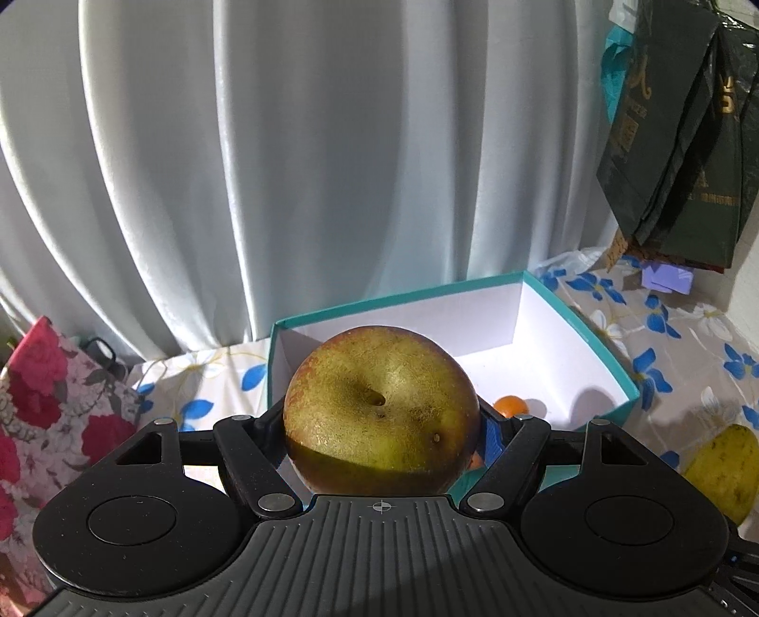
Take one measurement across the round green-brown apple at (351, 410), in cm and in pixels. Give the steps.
Real span ≈ 6.2 cm
Edge pixels: (283, 410), (478, 410)
Apparent span = 478 - 283 = 195 px
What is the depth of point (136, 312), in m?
0.434
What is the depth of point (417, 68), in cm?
35.6
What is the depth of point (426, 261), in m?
0.530
